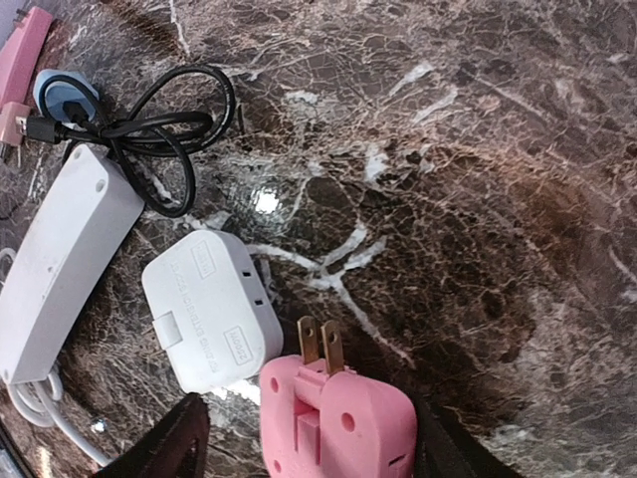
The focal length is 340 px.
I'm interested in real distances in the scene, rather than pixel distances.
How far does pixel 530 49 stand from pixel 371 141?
8.4 cm

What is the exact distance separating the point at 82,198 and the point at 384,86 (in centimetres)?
15.5

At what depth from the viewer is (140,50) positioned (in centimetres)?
19.1

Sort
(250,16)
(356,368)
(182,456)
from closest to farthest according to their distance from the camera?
(182,456) → (356,368) → (250,16)

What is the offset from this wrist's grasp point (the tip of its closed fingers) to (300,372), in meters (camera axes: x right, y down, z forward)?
(-0.003, -0.007, 0.016)

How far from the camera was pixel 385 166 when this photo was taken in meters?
0.128

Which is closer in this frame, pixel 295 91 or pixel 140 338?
pixel 295 91

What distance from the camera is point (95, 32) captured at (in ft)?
0.734

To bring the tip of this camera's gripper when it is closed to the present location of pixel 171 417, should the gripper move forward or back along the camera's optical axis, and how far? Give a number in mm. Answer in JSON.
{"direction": "back", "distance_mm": 21}

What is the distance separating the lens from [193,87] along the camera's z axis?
168mm

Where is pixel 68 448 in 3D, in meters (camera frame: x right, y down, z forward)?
(-0.202, 0.175, 0.199)

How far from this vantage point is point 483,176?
11.4 centimetres

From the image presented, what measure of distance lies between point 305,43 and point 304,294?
0.381 ft

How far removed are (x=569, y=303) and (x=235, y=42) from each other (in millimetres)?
198

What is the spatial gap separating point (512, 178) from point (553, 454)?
0.112 metres

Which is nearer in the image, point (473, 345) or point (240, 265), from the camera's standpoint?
point (473, 345)

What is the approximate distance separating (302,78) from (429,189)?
7.7cm

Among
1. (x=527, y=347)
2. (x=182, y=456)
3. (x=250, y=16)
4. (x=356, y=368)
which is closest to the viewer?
(x=182, y=456)

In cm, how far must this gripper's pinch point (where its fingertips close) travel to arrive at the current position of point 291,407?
1.7

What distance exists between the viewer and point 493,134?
0.113 m

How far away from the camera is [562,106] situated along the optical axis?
103mm

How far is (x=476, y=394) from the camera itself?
0.109m

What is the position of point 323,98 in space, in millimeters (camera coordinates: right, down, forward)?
(6, -61, 139)

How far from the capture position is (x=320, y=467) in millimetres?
97

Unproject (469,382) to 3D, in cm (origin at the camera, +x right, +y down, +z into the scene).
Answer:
(6.0, 5.3, 11.0)

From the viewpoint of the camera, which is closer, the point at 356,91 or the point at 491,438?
the point at 491,438

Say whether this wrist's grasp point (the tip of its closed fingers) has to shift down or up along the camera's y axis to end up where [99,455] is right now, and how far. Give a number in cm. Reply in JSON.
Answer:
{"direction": "down", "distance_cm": 8.9}
